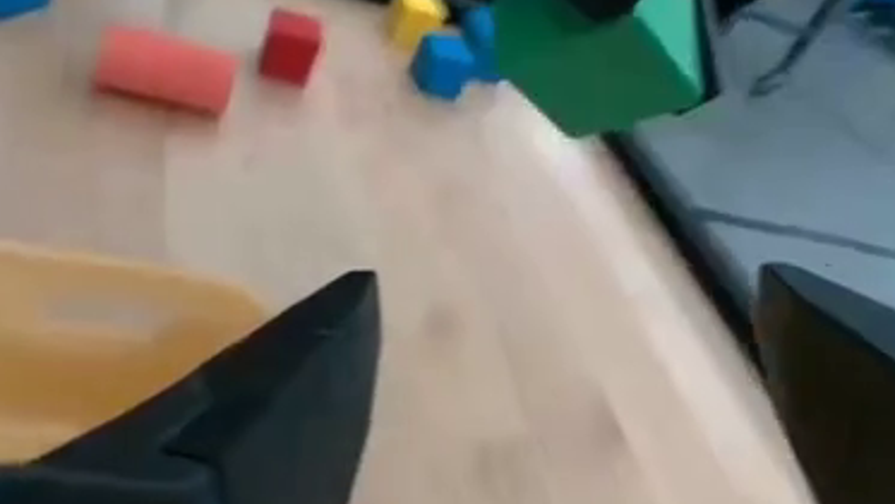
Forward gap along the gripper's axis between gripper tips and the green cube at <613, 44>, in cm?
4.5 cm
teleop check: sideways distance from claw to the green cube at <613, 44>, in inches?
right by 0.5 in
